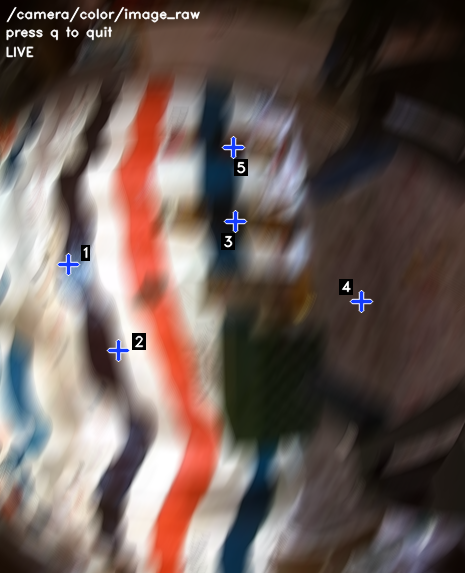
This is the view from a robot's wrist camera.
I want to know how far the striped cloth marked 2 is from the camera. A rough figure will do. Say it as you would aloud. Thirty-one centimetres.
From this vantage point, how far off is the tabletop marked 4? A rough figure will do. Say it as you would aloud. Thirty-two centimetres.
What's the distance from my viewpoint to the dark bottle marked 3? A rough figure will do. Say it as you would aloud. Thirty-five centimetres.
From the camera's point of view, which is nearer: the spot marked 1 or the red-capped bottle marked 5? The spot marked 1.
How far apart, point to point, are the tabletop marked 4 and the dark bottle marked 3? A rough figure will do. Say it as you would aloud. Twenty-four centimetres.
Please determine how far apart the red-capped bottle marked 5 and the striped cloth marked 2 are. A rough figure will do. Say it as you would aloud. Forty-three centimetres.
